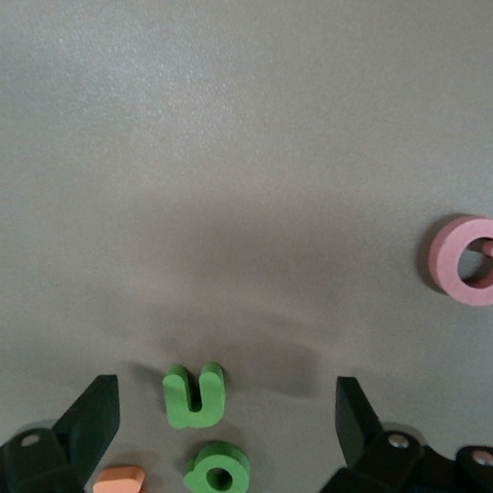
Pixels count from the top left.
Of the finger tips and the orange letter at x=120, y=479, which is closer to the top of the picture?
The finger tips
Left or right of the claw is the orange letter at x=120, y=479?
Left
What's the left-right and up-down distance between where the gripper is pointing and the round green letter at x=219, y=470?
Left by 4 mm, down by 34 mm
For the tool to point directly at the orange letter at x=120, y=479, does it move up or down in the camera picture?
Down
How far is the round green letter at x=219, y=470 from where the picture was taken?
172 mm
